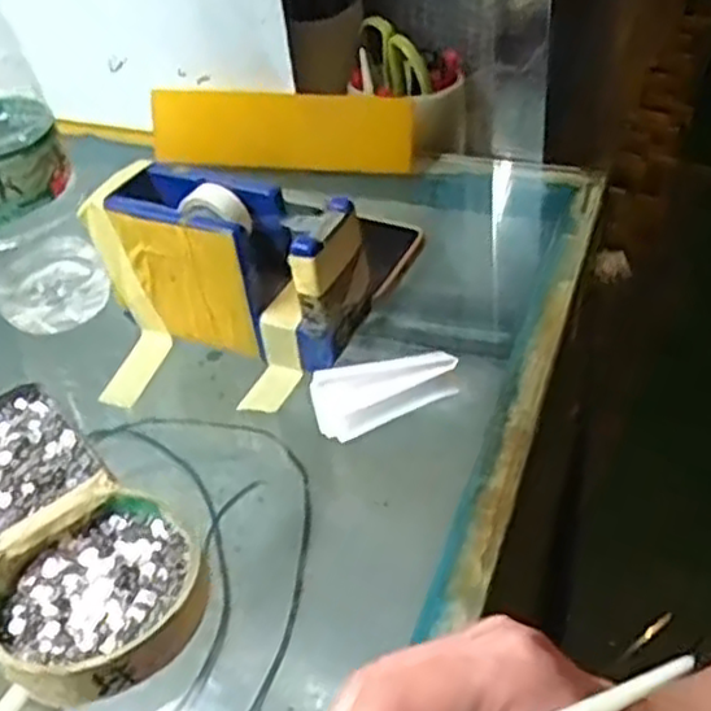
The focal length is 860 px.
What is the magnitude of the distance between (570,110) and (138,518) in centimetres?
95.5

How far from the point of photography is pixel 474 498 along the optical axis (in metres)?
0.377

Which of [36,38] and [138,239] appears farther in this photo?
[36,38]

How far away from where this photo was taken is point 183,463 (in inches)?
25.15

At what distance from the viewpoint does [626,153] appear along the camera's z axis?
115.1 cm

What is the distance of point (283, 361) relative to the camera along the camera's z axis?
0.445 metres

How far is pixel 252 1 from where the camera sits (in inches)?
21.77

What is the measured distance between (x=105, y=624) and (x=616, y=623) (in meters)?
1.026

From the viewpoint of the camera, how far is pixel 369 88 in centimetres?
61.0

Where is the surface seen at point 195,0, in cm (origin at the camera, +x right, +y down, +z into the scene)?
(-10.7, -23.8, 57.5)

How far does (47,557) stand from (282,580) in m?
0.209

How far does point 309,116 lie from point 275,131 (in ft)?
0.088

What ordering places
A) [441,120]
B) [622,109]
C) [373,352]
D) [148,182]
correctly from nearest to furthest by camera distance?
[148,182] < [441,120] < [373,352] < [622,109]

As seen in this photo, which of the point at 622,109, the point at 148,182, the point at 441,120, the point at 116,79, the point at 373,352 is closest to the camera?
the point at 148,182

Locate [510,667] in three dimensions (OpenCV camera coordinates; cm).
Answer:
(4.5, 8.9, 24.5)

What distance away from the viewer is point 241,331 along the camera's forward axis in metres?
0.452

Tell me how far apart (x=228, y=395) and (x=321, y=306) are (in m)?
0.297

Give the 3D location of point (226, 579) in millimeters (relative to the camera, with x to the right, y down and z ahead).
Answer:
(-82, 143, 558)

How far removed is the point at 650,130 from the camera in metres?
1.215

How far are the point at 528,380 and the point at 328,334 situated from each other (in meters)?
0.102

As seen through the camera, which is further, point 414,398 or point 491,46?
point 491,46

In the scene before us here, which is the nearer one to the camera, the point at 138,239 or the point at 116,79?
the point at 138,239

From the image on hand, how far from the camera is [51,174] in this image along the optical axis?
0.439m
